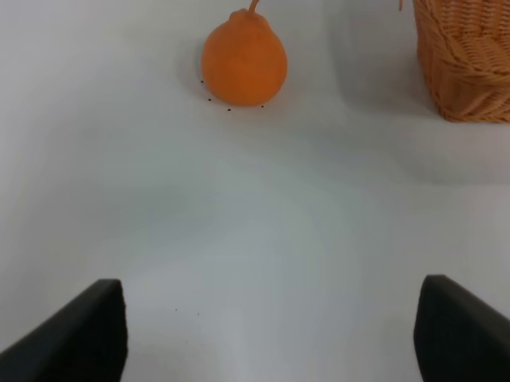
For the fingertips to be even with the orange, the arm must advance 35.5 cm.
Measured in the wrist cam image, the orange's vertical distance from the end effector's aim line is 1.3 cm up.
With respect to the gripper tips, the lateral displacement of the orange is 1.5 cm to the left.
